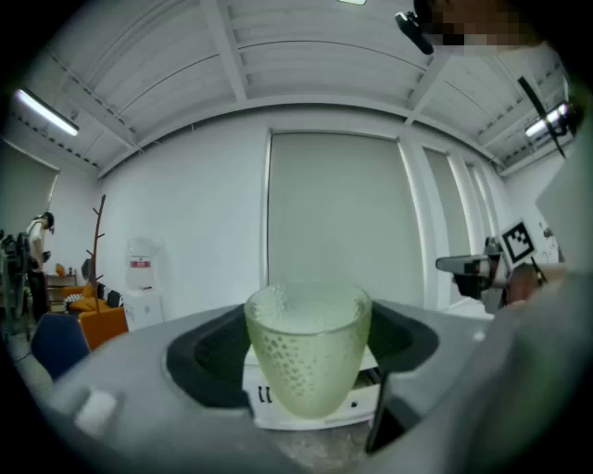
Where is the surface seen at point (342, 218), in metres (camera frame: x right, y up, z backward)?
(0.390, 0.162, -1.240)

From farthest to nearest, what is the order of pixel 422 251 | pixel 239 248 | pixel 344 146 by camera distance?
pixel 344 146, pixel 422 251, pixel 239 248

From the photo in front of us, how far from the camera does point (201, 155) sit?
118.9 cm

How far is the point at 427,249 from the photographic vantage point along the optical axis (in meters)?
1.149

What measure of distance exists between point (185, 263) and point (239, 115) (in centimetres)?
171.9

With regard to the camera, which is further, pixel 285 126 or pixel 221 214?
pixel 285 126

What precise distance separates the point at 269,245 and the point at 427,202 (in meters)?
1.675

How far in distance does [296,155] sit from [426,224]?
156.1 centimetres

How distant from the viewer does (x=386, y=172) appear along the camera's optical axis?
133.1cm

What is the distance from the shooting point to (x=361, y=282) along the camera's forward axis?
1147 mm

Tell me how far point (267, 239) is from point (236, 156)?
85.3 cm

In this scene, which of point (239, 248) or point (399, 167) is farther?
point (399, 167)

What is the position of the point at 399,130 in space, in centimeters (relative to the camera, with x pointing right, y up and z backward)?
(124.6, 132.0, -126.6)

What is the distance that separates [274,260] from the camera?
117.4 centimetres

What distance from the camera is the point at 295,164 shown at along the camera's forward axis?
1330 millimetres

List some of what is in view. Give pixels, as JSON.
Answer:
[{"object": "pale green dimpled glass cup", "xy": [308, 355]}]

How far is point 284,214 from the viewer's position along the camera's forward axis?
124.2 cm

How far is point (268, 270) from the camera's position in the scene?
3.804 feet
